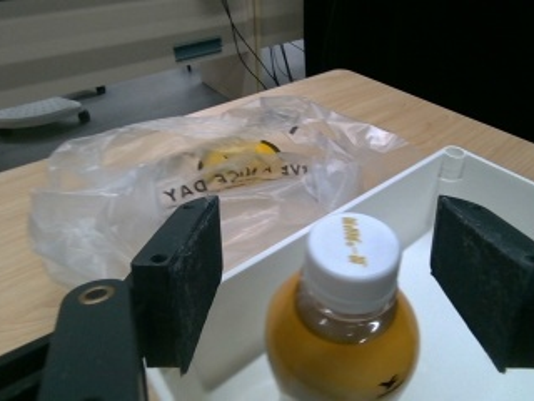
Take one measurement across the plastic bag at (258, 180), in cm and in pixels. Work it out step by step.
Actual span ~ 29.0 cm
Edges: (28, 228), (384, 154)
Span in pixels = sqrt((384 - 28)**2 + (228 - 154)**2) = 364 px
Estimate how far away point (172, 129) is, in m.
0.352
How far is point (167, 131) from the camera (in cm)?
35.0
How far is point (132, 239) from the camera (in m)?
0.252
